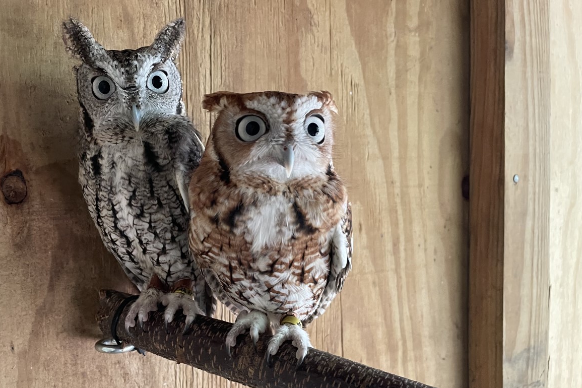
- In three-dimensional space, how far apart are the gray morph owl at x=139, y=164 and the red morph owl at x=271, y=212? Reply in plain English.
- The segment joining the gray morph owl at x=139, y=164 and the red morph owl at x=271, y=212 has a length of 9.3 centimetres.
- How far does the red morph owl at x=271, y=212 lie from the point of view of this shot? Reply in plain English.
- From the viewpoint of this photo, the red morph owl at x=271, y=212 is 41.1 centimetres away.
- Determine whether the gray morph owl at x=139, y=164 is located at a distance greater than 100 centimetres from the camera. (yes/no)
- no
